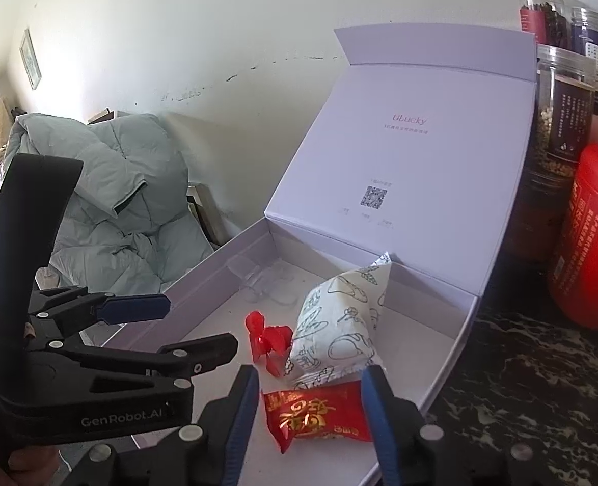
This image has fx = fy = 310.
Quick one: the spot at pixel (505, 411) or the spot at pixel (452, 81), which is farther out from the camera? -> spot at pixel (452, 81)
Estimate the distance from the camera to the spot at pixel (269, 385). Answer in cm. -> 22.8
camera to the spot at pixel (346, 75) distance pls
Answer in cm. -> 34.4
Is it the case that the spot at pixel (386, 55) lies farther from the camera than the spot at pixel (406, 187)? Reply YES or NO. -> YES
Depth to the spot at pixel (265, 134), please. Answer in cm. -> 62.7
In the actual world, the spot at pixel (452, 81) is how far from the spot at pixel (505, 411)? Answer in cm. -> 30.3
